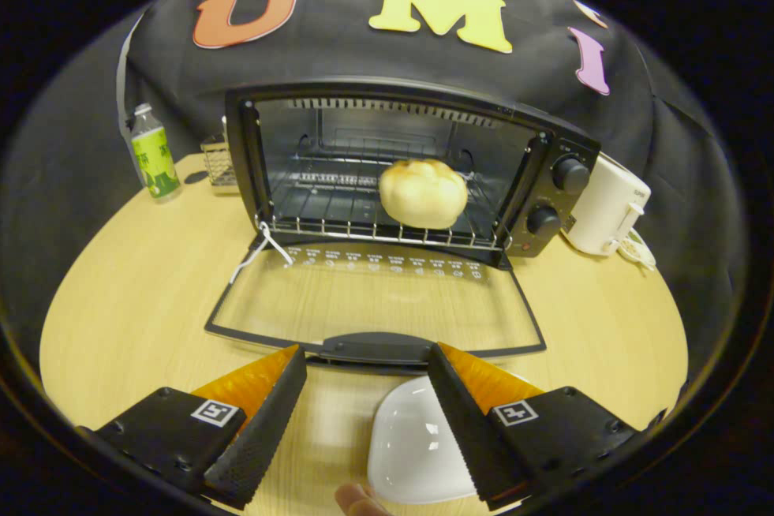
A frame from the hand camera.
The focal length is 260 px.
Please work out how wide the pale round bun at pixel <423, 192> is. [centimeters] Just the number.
7.0
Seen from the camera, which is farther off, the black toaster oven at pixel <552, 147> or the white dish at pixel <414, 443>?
black toaster oven
